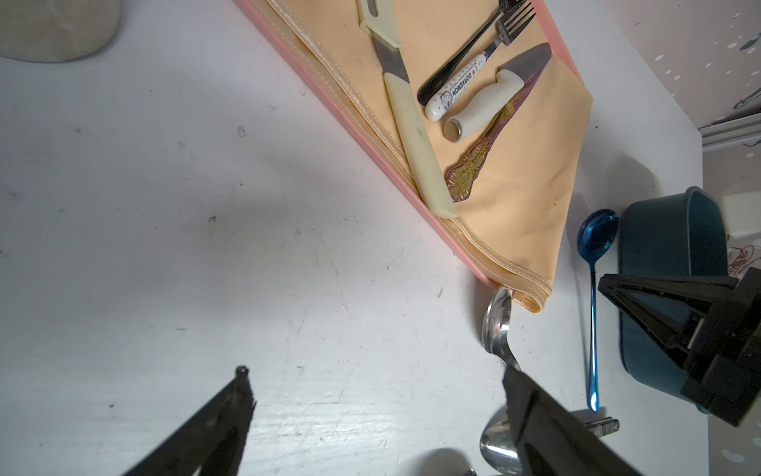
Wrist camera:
Query: how much do we shift the wrist sideways to center the fingers on the blue spoon
(Unit: inches)
Result: right 9.8
Query: How far must the jaws travel forward to reach the level of the blue spoon? (Unit: inches) Digits only.
Result: 8.3
